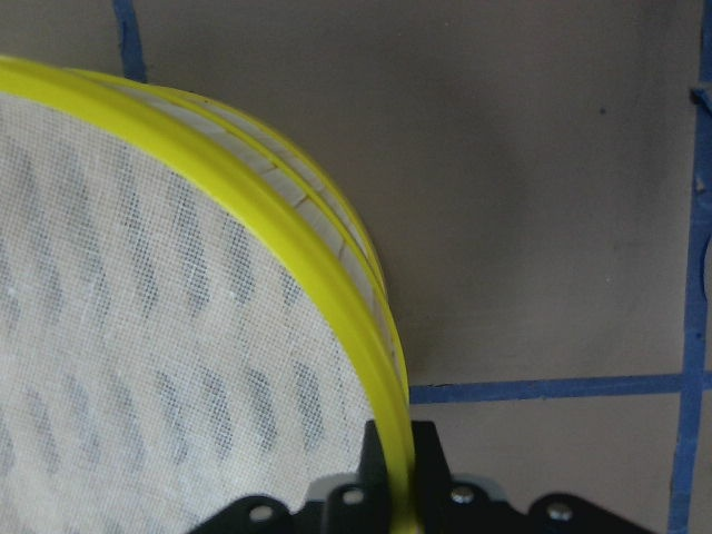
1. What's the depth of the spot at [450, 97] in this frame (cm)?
21.8 cm
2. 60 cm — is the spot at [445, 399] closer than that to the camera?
yes
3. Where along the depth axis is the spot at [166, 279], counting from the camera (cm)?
17.0 cm
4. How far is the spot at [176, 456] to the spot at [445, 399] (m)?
0.126 m
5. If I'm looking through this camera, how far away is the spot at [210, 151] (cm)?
11.6 cm
